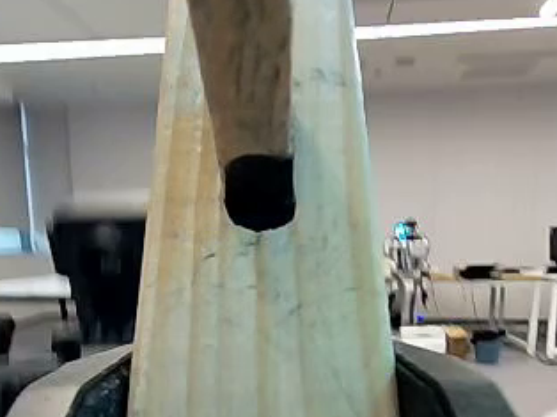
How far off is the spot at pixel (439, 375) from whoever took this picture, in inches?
I'd estimate 2.7 in.

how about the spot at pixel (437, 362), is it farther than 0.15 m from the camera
No.

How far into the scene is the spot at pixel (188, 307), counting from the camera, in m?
About 0.075 m from the camera.

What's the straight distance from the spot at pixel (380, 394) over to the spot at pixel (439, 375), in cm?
Looks like 0.8 cm.

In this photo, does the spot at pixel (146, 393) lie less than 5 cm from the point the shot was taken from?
No.

